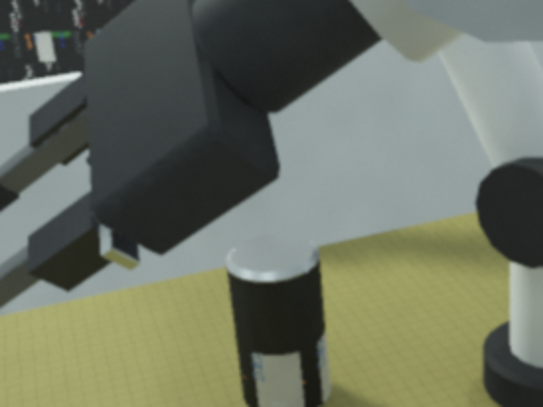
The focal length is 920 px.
(1) What depth would a depth sensor at the camera report for the can located at (279, 325) in centimeters?
Solution: 62.9 cm.
(2) What depth would a depth sensor at the camera report for the spot at pixel (87, 251) in centimeters?
Solution: 35.3 cm.
(3) What is the Euclidean distance between the spot at pixel (87, 251) and the spot at pixel (409, 34) in centimeters?
Solution: 14.7 cm.
(4) I'd like to know which is nearer the camera: the spot at pixel (447, 275) or the spot at pixel (386, 141).
Solution: The spot at pixel (447, 275).
